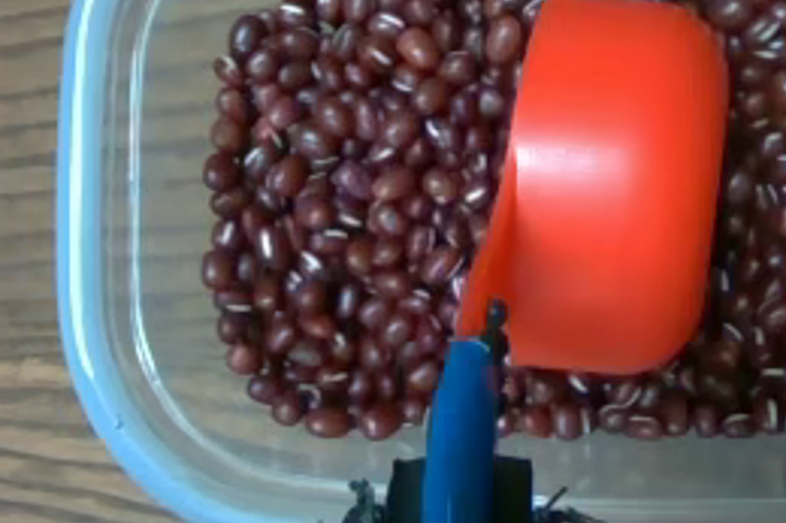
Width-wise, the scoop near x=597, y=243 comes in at 3.0 centimetres.
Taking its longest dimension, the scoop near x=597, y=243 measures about 5.5 centimetres.
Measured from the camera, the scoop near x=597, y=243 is 13.3 centimetres away.
